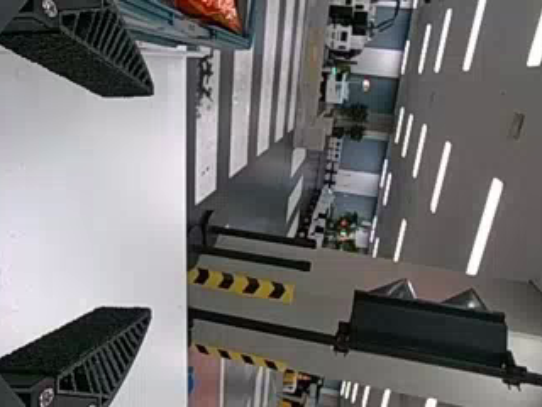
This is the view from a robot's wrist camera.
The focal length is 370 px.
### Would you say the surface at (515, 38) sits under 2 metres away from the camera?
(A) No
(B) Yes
(A) No

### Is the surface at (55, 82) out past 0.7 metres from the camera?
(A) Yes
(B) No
(B) No

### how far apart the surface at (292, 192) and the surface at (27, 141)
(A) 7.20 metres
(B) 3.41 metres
(A) 7.20 metres

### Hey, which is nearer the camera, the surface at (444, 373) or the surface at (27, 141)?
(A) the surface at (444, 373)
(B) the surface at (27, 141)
(B) the surface at (27, 141)

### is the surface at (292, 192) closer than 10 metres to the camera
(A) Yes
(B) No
(A) Yes

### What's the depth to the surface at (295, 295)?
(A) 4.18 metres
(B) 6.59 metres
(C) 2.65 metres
(C) 2.65 metres

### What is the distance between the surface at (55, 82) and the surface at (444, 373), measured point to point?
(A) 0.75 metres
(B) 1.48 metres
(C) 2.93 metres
(C) 2.93 metres

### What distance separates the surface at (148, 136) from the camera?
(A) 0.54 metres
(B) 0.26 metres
(A) 0.54 metres

